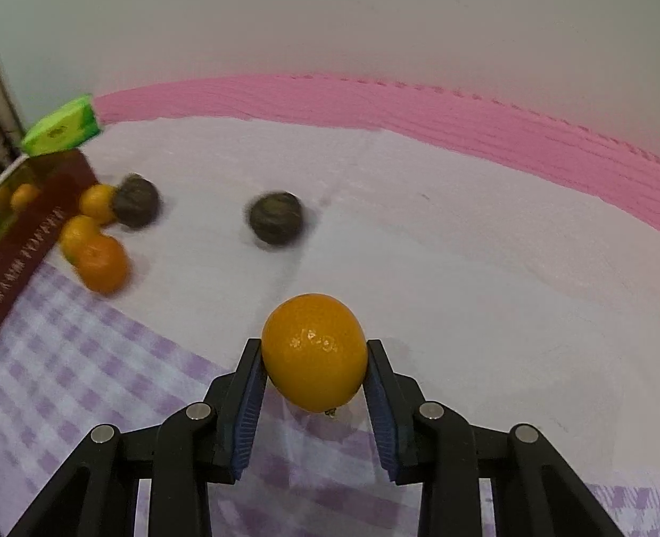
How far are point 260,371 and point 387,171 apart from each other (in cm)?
19.6

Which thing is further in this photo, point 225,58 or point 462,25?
point 225,58

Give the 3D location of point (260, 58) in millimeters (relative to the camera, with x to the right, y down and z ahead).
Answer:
(-101, -314, 410)

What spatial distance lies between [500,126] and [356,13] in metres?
0.23

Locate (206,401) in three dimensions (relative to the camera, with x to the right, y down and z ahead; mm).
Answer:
(-33, 37, 80)

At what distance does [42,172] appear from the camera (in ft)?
0.94

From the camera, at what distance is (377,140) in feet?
0.91

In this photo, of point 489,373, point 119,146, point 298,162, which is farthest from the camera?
point 119,146

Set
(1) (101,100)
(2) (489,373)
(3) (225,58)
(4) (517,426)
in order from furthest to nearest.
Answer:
(1) (101,100) → (3) (225,58) → (2) (489,373) → (4) (517,426)

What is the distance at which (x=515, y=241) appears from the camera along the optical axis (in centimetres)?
19.6

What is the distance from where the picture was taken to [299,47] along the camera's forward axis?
38.0 cm

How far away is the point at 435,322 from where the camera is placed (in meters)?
0.16

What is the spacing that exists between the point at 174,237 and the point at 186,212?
0.03m

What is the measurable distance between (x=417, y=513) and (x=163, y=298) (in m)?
0.18

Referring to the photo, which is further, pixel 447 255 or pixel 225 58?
pixel 225 58

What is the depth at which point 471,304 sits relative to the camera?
0.17 metres

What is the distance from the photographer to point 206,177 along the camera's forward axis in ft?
0.86

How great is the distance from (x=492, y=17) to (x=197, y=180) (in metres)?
0.38

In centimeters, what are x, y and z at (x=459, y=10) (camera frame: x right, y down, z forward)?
(15.7, -29.9, 27.2)

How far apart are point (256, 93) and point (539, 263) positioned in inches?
15.04

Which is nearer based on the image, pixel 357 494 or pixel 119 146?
pixel 357 494

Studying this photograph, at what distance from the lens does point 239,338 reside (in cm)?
16.5

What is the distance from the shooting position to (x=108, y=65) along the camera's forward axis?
0.48 meters
